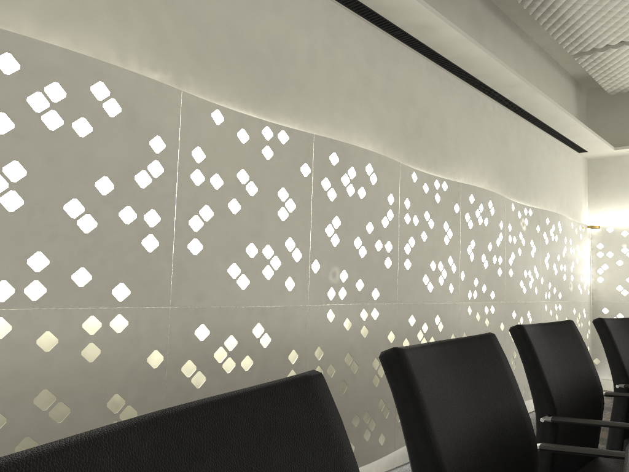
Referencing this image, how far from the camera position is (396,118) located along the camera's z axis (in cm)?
262

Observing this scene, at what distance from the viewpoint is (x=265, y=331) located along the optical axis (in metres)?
1.85

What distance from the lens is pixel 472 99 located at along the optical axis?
10.6 ft

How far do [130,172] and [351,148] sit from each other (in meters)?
0.99

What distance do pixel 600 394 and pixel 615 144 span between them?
3878 millimetres

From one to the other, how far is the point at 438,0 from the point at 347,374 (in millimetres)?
2072

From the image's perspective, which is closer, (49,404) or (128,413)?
(49,404)

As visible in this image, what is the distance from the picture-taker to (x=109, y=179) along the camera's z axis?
1.47 metres

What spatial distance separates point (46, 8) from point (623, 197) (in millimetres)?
4701

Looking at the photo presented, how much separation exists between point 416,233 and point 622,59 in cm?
248

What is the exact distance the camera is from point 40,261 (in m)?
1.39

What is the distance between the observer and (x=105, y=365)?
1.45 metres

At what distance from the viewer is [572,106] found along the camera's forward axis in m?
4.65

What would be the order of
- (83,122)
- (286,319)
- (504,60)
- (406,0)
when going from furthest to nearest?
(504,60)
(406,0)
(286,319)
(83,122)

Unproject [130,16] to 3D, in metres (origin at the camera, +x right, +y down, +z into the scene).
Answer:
(-0.54, -0.64, 1.59)

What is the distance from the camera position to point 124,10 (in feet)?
5.19

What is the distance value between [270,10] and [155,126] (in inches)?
29.4

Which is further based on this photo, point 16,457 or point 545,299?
point 545,299

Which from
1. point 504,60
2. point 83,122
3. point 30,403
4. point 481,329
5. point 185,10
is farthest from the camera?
point 504,60

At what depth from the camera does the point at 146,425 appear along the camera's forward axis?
1.22 ft

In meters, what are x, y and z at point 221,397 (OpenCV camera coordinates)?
(-0.08, 0.13, 0.45)

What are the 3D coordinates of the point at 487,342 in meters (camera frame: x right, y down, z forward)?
(0.34, 0.21, 1.07)

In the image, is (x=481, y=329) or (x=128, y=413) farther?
(x=481, y=329)
